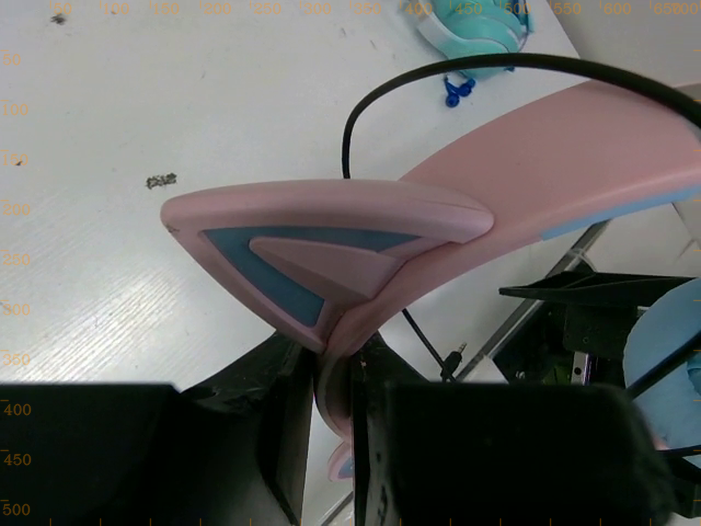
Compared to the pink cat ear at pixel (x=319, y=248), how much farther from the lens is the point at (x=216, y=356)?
36.2 cm
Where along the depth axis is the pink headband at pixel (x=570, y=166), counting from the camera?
6.9 cm
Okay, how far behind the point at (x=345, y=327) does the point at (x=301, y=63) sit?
37.8 cm
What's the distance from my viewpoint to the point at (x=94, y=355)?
39.9 cm
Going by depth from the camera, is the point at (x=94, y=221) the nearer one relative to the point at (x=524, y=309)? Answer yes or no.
yes
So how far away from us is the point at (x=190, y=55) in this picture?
43.1 cm
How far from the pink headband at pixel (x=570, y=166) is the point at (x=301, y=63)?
46.1 cm
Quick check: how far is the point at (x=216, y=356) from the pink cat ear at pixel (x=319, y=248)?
39.6 cm
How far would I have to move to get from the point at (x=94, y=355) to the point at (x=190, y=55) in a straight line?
30.8 cm
